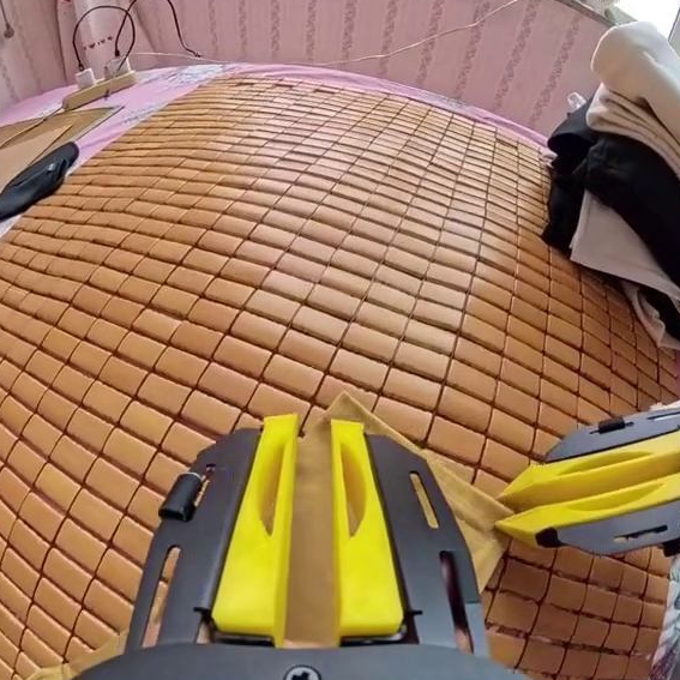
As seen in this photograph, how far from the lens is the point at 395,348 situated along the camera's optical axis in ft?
0.86

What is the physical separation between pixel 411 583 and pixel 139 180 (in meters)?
0.50

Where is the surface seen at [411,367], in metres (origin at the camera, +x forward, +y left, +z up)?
(0.254, -0.055, -0.020)

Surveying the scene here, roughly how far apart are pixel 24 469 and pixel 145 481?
4.64 inches

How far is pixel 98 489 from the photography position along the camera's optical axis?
0.592 feet

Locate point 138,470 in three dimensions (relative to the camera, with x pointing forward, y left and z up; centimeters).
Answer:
(19.2, 13.9, -8.4)

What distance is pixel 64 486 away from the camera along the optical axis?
0.18 m

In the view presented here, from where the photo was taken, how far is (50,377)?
0.22 m

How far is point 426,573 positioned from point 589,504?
0.15 metres

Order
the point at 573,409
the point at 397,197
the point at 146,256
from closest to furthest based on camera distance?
the point at 573,409
the point at 146,256
the point at 397,197

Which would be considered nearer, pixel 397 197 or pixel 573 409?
pixel 573 409

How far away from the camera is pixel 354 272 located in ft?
0.99

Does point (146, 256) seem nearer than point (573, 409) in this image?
No

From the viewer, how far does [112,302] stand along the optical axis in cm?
26.7

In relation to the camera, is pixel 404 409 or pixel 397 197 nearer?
pixel 404 409

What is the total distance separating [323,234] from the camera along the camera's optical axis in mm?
327

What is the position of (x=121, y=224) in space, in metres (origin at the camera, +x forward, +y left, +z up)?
(0.325, 0.238, 0.141)

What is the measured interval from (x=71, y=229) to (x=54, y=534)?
0.34 metres

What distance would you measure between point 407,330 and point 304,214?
16.6cm

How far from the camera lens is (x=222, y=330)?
258 mm

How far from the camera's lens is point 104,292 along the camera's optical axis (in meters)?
0.28

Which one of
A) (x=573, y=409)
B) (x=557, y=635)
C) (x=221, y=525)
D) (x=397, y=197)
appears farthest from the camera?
(x=397, y=197)

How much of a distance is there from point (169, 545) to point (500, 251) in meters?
0.38
